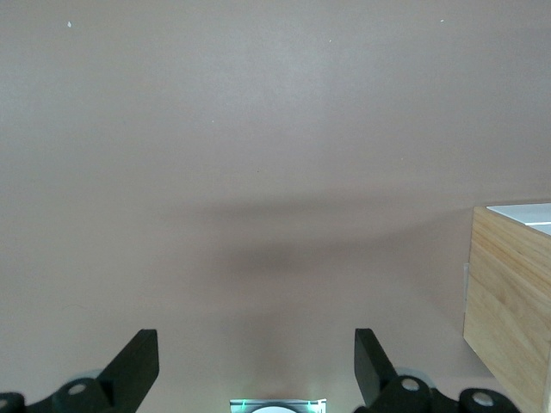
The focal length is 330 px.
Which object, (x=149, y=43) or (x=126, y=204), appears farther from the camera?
(x=126, y=204)

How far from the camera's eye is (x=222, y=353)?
639mm

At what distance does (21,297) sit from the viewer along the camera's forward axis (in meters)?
0.615

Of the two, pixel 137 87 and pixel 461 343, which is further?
pixel 461 343

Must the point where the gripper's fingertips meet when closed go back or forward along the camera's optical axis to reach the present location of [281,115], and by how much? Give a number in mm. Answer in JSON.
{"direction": "forward", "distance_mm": 376}

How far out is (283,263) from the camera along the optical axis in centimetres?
60.4

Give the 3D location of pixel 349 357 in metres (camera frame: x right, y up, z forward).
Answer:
(0.137, -0.282, 0.637)

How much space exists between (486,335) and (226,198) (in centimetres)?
47.9

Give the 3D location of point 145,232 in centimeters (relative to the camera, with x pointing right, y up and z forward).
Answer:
(-23.5, -3.9, 58.6)

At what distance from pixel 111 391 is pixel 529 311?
50.1 cm

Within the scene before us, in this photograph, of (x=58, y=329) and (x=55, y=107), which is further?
(x=58, y=329)

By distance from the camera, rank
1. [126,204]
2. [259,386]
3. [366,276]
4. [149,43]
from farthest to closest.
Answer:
[259,386] → [366,276] → [126,204] → [149,43]

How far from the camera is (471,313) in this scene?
57.5 centimetres

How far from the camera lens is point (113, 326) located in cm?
62.7

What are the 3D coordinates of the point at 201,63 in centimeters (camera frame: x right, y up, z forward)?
(-12.2, 23.1, 52.1)

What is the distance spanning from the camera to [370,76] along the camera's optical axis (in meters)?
0.520

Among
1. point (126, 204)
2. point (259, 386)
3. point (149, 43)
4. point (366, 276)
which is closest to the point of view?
point (149, 43)

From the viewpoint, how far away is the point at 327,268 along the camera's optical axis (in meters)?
0.607

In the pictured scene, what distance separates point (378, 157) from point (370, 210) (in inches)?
3.64

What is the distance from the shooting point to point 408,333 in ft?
2.038

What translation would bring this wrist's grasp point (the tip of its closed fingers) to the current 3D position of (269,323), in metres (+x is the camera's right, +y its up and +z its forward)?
(-0.006, -0.149, 0.461)

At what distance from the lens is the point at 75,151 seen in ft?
1.798

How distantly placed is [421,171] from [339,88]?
0.195 m

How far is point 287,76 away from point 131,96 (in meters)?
0.251

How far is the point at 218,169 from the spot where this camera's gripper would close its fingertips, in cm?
43.1

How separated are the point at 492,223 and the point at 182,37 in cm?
55.2

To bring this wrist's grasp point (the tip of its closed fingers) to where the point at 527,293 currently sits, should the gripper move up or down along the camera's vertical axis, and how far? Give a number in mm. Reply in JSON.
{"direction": "down", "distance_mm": 47}
